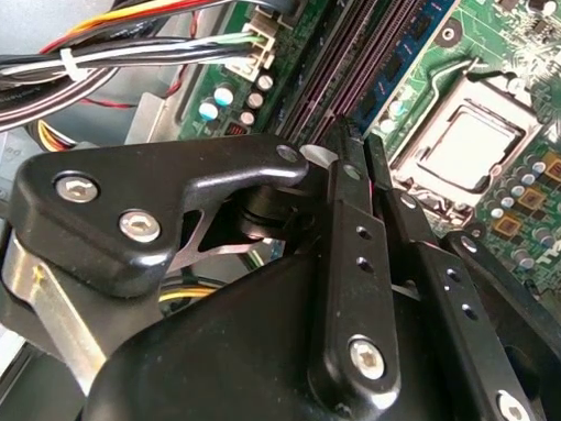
How wide is the square metal processor socket, for grasping purposes (meters)? Format: JSON
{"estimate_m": 0.056}
Estimate the camera's range to the square metal processor socket. Use meters. Format: JSON
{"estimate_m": 0.192}
